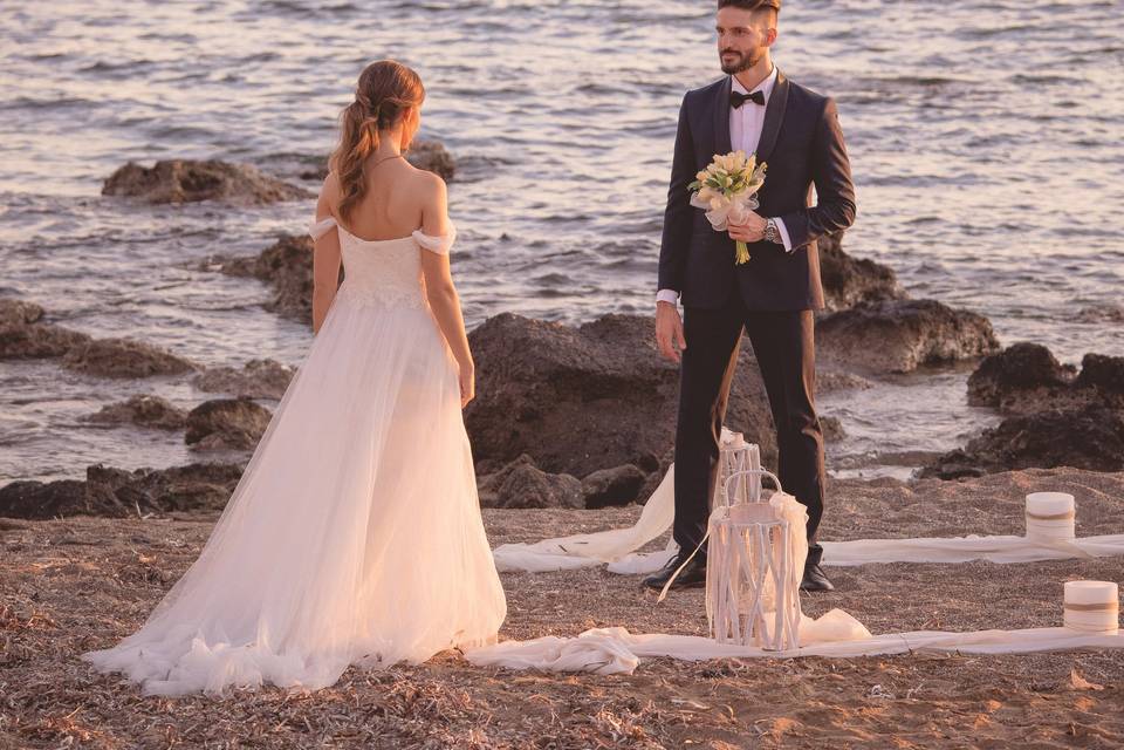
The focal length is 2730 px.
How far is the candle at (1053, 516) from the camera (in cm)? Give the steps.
Edge pixels: (1024, 516), (1075, 516)
Real size ≈ 21.7 cm
Apparent size = 1075 - 1024 = 51 px
Depth = focal length × real size / apparent size = 2730 × 21.7 / 51 = 1161.6 cm
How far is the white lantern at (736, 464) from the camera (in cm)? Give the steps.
Edge pixels: (727, 428), (717, 507)
Real size ≈ 30.9 cm
Apparent size = √((727 - 717)² + (507 - 428)²) = 80 px
Depth = focal length × real size / apparent size = 2730 × 30.9 / 80 = 1054.5 cm
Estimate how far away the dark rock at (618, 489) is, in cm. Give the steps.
Edge pixels: (582, 492), (646, 481)
Real size ≈ 36.8 cm
Apparent size = √((646 - 582)² + (492 - 481)²) = 65 px
Depth = focal length × real size / apparent size = 2730 × 36.8 / 65 = 1545.6 cm
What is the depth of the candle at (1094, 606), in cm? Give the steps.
Edge pixels: (1063, 606), (1119, 606)
Real size ≈ 19.0 cm
Apparent size = 1119 - 1063 = 56 px
Depth = focal length × real size / apparent size = 2730 × 19.0 / 56 = 926.2 cm
